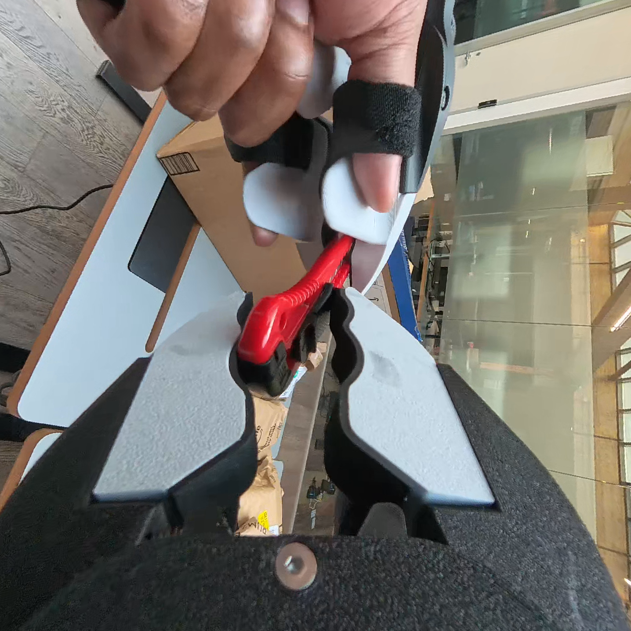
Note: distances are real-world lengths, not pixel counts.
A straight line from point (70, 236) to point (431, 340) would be 103 inches long.
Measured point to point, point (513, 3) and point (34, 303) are 202 inches apart.
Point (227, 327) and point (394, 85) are 4 inches apart.
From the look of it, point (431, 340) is 118 inches from the camera.
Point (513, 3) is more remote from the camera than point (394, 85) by 146 inches.
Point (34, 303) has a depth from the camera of 42 inches.
